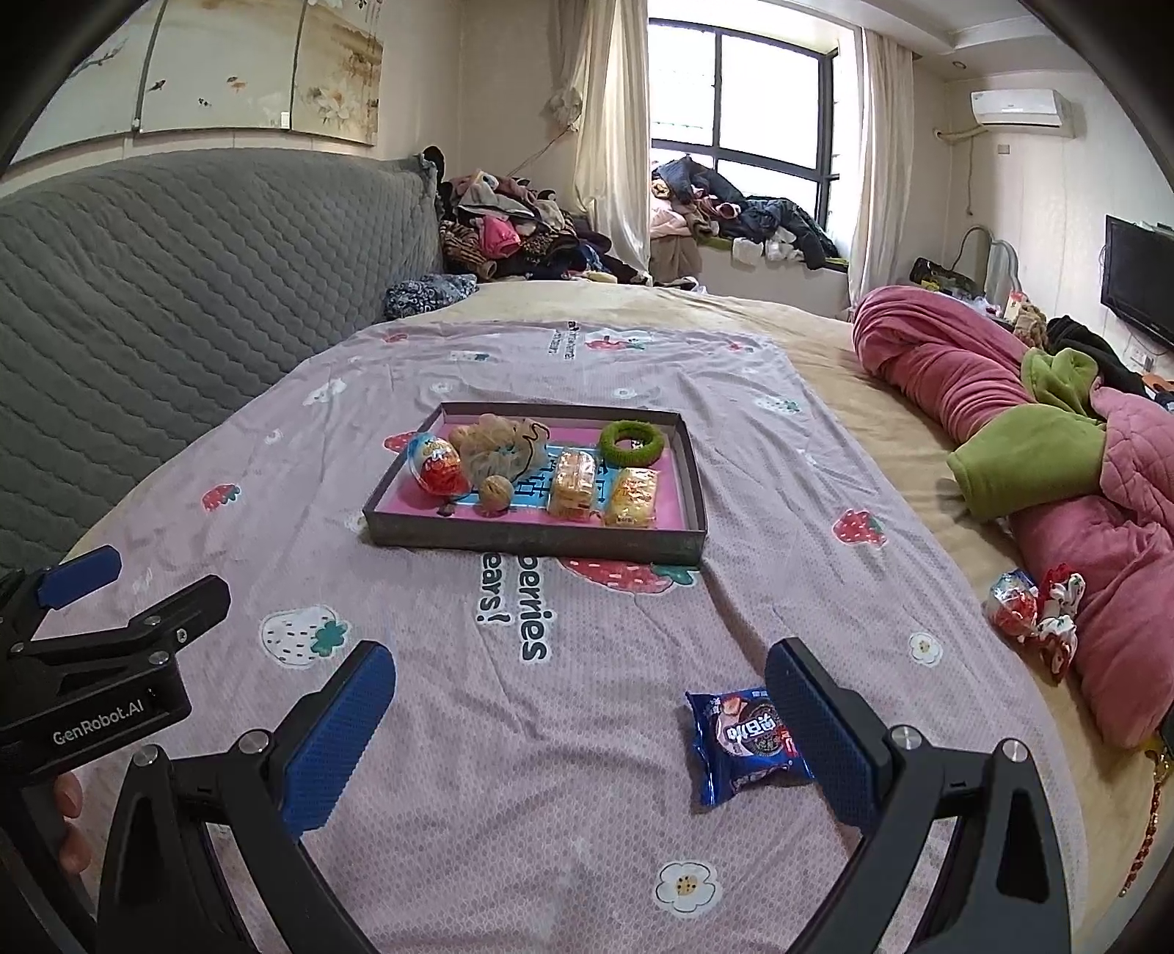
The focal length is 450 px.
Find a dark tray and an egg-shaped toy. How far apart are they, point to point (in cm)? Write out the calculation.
Dark tray: at (529, 539), depth ≈ 37.2 cm
Egg-shaped toy: at (436, 461), depth ≈ 40.9 cm
Offset across the image ≈ 11.8 cm
Depth offset = 40.9 − 37.2 = 3.7 cm
Straight-line distance = √(offset across the image² + depth offset²) = √(11.8² + 3.7²) = 12.4 cm
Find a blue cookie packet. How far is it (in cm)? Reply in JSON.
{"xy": [745, 742], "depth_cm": 21.1}
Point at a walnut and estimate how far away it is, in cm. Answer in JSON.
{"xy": [495, 492], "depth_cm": 40.6}
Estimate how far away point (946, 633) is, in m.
0.279
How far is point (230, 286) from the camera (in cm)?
59.5
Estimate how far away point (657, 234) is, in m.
2.253
